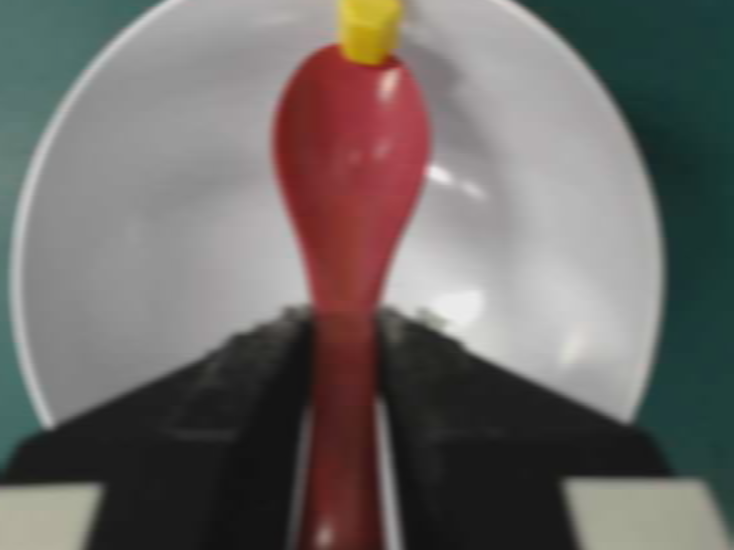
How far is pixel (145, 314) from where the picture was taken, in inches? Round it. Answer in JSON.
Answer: {"answer_in": 9}
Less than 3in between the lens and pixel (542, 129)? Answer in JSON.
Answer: {"answer": false}
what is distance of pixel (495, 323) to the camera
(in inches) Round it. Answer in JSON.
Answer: {"answer_in": 9}
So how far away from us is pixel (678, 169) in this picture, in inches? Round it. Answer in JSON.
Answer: {"answer_in": 10}
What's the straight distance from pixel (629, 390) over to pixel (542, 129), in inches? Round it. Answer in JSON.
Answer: {"answer_in": 3}
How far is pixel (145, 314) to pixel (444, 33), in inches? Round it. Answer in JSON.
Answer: {"answer_in": 4}
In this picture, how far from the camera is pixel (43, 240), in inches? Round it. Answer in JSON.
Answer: {"answer_in": 8}
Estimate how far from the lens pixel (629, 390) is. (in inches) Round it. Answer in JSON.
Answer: {"answer_in": 8}
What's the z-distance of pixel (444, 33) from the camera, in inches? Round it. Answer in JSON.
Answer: {"answer_in": 8}
